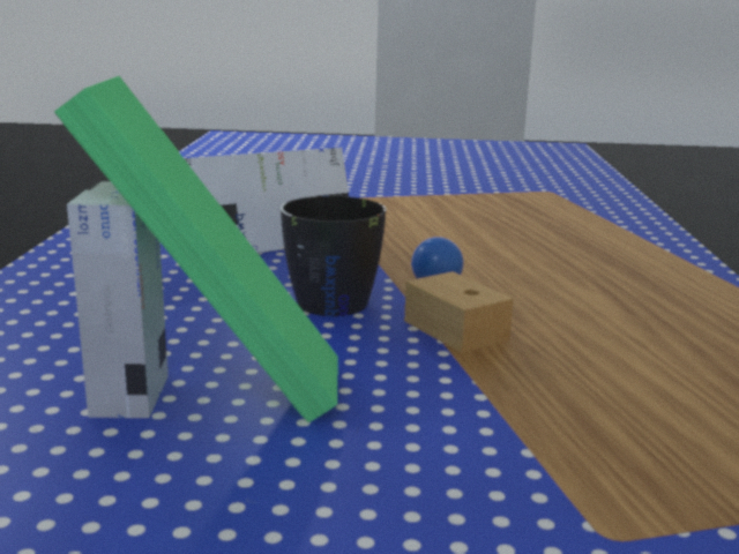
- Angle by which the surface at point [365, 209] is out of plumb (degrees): 2 deg
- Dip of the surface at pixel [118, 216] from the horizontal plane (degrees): 90 deg
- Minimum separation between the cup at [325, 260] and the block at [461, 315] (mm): 29 mm
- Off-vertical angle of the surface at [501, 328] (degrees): 0 deg
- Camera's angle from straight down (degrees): 71 deg
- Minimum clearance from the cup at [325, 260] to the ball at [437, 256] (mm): 37 mm
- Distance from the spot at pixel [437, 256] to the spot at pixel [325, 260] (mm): 105 mm
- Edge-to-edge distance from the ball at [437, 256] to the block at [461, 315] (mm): 29 mm
